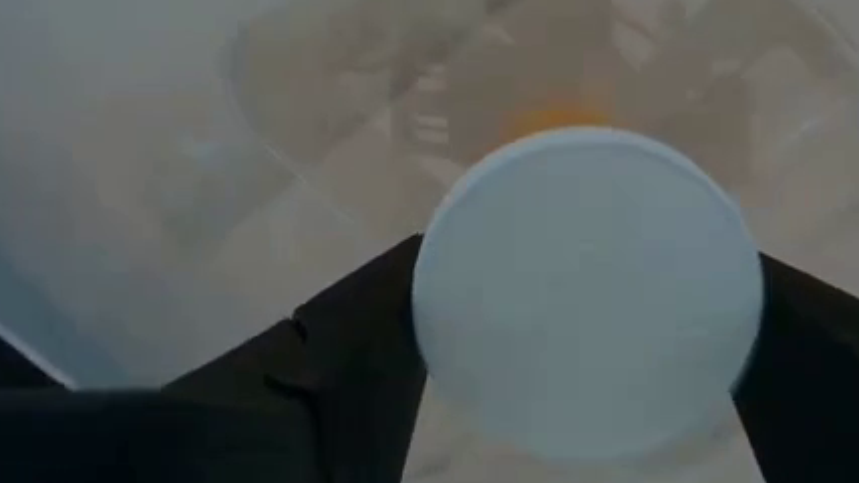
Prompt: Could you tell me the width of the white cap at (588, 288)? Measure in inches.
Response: It measures about 1.7 in.

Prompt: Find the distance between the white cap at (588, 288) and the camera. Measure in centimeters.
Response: Its depth is about 8.1 cm.

